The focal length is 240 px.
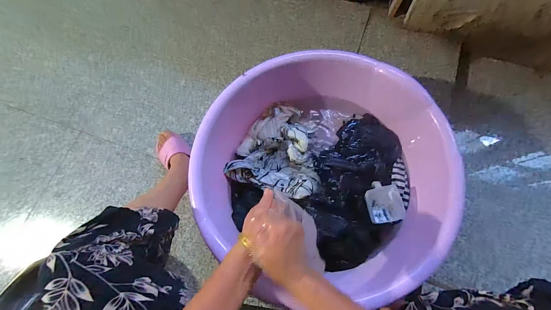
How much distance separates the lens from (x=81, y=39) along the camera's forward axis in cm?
99.4

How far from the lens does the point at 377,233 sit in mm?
615

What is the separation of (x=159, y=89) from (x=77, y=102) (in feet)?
1.02

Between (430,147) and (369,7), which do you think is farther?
(369,7)

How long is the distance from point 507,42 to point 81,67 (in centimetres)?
150.2

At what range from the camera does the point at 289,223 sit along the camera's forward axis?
0.34 metres

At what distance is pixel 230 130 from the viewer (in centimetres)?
63.2

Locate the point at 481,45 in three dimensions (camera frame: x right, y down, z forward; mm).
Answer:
(702, -371, 833)

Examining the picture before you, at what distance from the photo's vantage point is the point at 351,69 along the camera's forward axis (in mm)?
622

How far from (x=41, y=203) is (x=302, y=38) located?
101.7 cm

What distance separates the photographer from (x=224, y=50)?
2.963 ft

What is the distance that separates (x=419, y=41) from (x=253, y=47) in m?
0.59

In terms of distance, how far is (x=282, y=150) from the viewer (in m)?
0.70

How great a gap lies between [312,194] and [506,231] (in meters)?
0.60

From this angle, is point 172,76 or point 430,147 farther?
point 172,76

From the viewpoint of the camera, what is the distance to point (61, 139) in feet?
2.74

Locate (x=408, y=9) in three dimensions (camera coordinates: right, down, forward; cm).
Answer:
(47.6, -52.1, 87.7)

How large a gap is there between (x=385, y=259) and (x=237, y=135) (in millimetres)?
469

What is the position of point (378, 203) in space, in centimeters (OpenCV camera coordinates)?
(26.1, 12.3, 62.2)

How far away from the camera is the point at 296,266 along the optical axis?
12.80 inches

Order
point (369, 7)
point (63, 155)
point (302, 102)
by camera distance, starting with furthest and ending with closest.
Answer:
point (369, 7)
point (63, 155)
point (302, 102)

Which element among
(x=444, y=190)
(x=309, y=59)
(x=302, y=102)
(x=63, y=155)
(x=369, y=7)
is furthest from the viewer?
(x=369, y=7)

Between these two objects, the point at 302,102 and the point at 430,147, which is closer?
the point at 430,147
